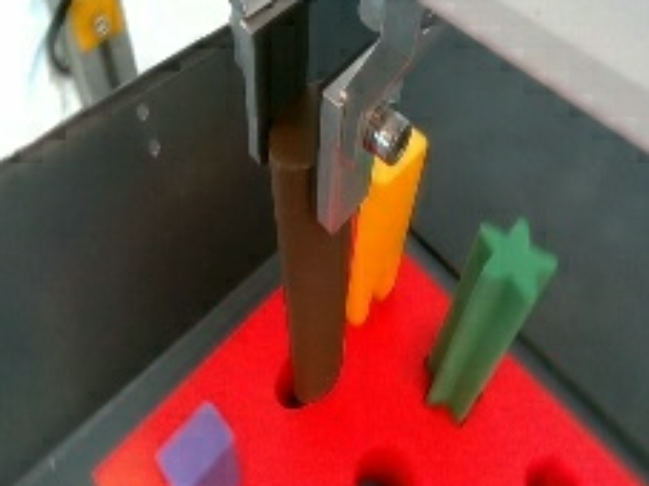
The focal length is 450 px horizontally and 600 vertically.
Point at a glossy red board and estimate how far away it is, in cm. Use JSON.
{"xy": [521, 470], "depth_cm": 25.7}
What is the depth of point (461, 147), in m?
0.376
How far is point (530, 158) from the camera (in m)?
0.346
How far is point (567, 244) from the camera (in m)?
0.331
